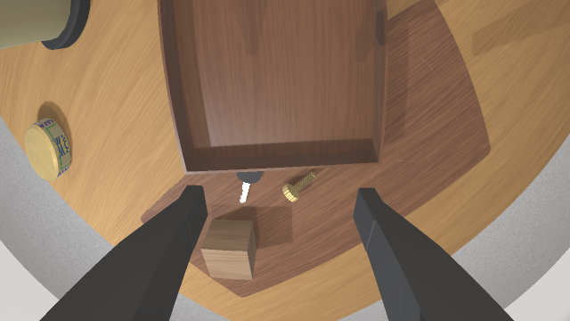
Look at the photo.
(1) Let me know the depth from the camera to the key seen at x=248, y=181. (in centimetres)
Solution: 24.8
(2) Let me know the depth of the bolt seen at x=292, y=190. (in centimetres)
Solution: 24.2
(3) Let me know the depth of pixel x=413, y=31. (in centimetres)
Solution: 18.2
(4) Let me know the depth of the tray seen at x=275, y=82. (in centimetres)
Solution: 20.5
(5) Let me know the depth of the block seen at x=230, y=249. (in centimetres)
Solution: 23.2
